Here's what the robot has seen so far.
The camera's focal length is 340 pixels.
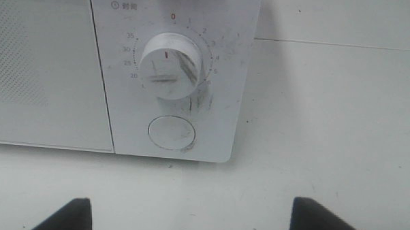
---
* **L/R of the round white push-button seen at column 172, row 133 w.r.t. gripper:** Left.
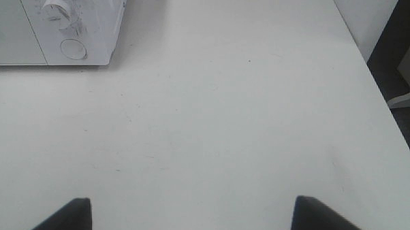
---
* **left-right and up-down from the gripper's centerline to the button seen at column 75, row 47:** Left: 6.3 in; up: 0.5 in.
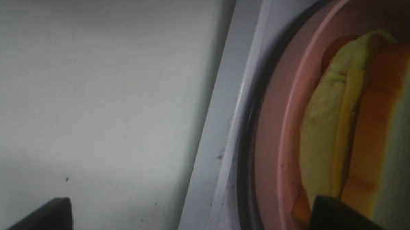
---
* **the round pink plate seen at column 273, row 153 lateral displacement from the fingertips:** Right: 1.8 in.
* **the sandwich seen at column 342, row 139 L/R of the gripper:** Right.
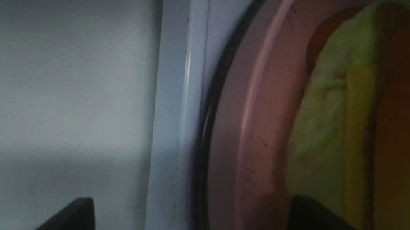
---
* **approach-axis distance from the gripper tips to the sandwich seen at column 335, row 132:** 0.9 in.
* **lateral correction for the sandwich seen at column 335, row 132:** Right.
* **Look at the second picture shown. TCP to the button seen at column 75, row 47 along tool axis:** 16.0 in.
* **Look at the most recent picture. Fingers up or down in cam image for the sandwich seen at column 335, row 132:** Up.
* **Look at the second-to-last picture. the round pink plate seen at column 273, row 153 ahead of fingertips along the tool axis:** 2.5 in.
